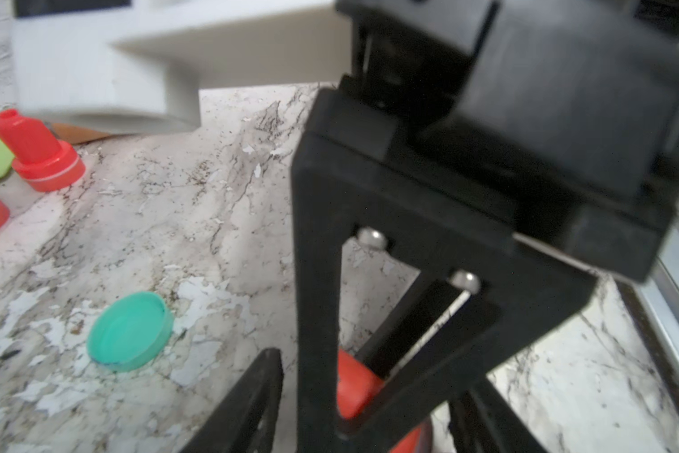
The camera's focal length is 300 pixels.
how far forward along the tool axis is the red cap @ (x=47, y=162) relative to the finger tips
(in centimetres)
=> 8.9
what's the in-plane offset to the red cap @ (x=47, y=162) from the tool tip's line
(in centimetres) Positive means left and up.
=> 16.9, 2.7
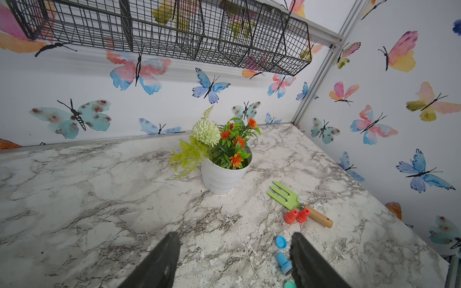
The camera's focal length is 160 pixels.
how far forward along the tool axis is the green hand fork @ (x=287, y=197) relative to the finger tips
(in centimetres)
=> 31.0
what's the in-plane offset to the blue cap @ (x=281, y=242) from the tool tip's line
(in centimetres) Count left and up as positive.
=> -11.5, -27.7
